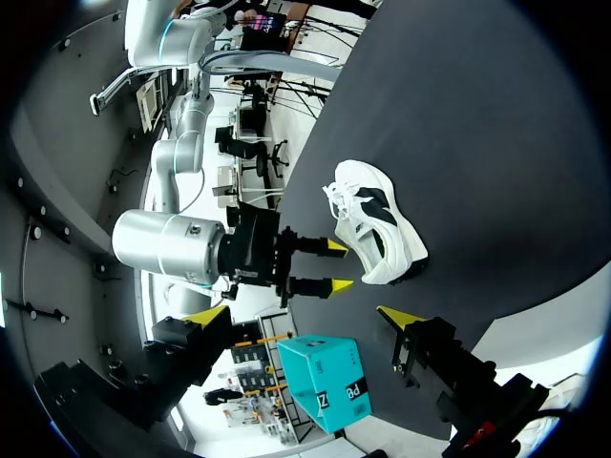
Which object has the greater depth, the teal box near (325,381) or the shoe near (377,223)?
A. the shoe
B. the teal box
B

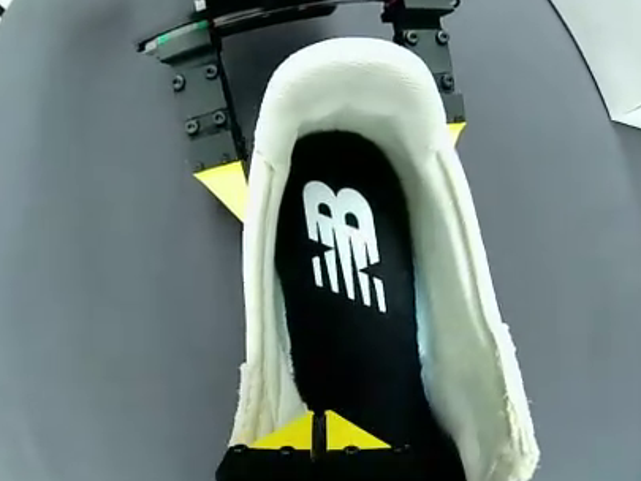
Which object has the greater depth, the black insole near (345,284) or the spot at (456,75)?
A. the spot at (456,75)
B. the black insole near (345,284)
A

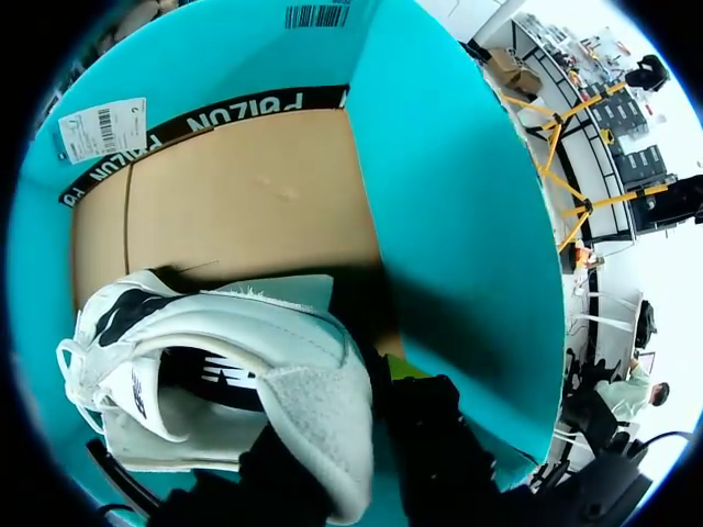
Which object has the greater depth, the box near (441,198) or the shoe near (221,329)?
A. the box
B. the shoe
A

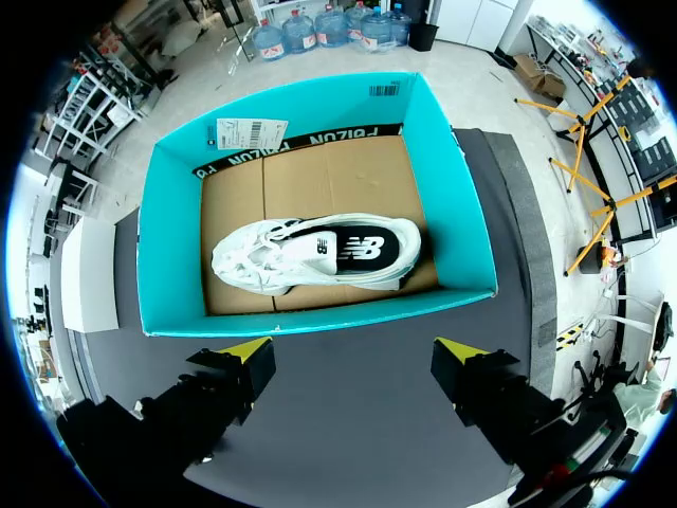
Which object has the greater depth, the spot at (269,103) or the spot at (496,229)?
A. the spot at (269,103)
B. the spot at (496,229)
B

